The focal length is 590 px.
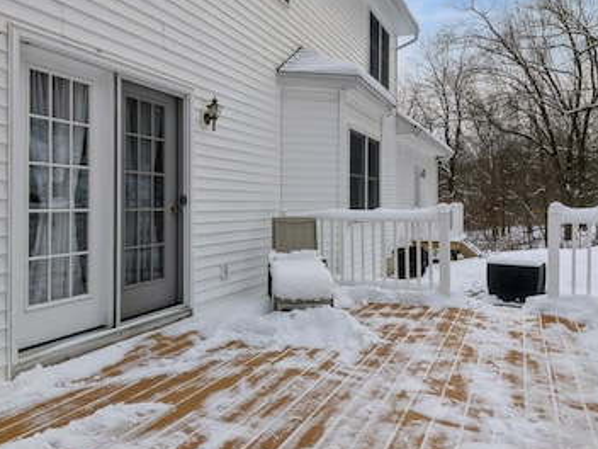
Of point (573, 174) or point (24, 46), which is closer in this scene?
point (24, 46)

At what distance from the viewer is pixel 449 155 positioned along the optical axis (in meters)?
18.7

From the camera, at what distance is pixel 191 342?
4273mm

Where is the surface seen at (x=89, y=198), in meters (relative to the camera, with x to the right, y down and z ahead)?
(-1.43, -0.18, 3.95)

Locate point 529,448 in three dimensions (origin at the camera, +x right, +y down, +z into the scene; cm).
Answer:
(94, 91, 260)

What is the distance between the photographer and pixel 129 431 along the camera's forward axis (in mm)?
2665

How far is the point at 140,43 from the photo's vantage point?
4.30 metres

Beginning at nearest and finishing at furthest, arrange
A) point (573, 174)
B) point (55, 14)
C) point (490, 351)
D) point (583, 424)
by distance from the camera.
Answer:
1. point (583, 424)
2. point (55, 14)
3. point (490, 351)
4. point (573, 174)

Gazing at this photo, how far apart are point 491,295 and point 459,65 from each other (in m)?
18.8

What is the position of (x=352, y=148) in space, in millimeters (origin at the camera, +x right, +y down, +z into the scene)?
(744, -1080, 8357)

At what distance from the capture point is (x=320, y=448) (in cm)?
255

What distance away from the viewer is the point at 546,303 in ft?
18.6

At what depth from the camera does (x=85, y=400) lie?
303 centimetres

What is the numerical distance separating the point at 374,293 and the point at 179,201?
2.26m

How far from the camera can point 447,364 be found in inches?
152

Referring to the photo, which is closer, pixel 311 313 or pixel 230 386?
pixel 230 386

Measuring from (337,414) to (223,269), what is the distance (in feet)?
9.66

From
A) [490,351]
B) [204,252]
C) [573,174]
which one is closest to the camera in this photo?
[490,351]

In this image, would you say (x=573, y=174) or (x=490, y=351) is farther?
(x=573, y=174)

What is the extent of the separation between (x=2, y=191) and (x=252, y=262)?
136 inches

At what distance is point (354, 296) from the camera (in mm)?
6088

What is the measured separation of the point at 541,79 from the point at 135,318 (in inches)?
712

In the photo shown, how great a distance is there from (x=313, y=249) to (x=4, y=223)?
352 cm
